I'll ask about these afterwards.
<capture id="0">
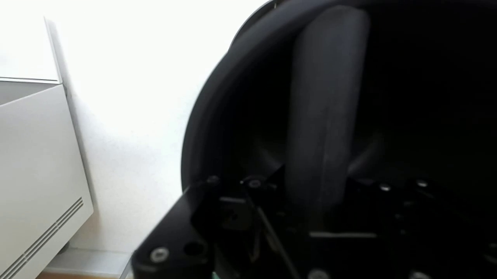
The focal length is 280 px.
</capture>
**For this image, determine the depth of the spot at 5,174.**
13.6 inches

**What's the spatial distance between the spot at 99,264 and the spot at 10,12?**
17.9 inches

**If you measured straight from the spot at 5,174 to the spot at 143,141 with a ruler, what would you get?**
7.1 inches

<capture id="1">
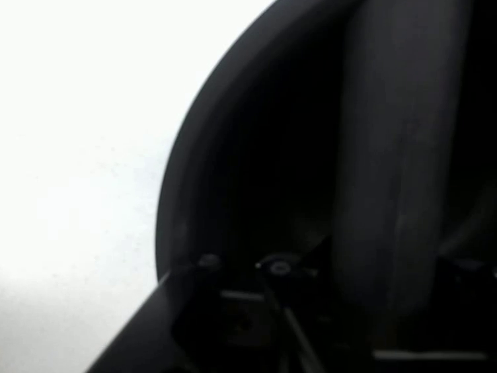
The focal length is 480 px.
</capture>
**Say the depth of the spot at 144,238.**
16.1 inches

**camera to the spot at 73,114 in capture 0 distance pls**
18.2 inches

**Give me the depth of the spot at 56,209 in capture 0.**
17.1 inches

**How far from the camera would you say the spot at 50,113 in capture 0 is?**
16.1 inches

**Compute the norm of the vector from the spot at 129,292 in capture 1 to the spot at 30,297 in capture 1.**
3.4 inches

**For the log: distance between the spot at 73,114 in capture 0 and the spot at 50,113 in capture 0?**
2.1 inches

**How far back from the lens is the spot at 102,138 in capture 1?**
15.1 inches

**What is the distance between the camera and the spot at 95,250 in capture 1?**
16.4 inches

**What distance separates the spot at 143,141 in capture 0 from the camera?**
18.7 inches

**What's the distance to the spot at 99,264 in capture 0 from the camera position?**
22.1 inches

